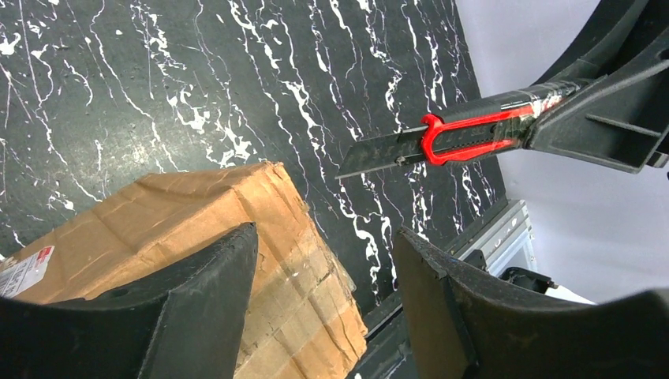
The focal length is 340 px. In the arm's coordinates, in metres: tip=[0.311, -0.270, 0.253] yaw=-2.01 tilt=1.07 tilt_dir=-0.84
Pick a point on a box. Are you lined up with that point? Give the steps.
Box: at (68, 266)
Going straight down, the gripper lands at: (302, 231)
Gap right in the picture ≈ -0.092 m
Gap up in the picture ≈ -0.017 m
Picture right, in the arm's axes = (cos(yaw), sin(yaw)) = (cos(-2.01), sin(-2.01)) = (-0.425, -0.905)
Picture up, in the arm's axes = (-sin(yaw), cos(yaw)) = (0.905, -0.425)
Move = gap right × picture right + gap up × picture up = -0.092 × (-0.425, -0.905) + (-0.017) × (0.905, -0.425) = (0.024, 0.090) m
Target = tip + move = (0.311, -0.270) + (0.024, 0.090) = (0.335, -0.180) m
Distance to move = √(0.024² + 0.090²) = 0.093 m
Lined up (within 0.02 m)? 0.093 ≥ 0.02, so no
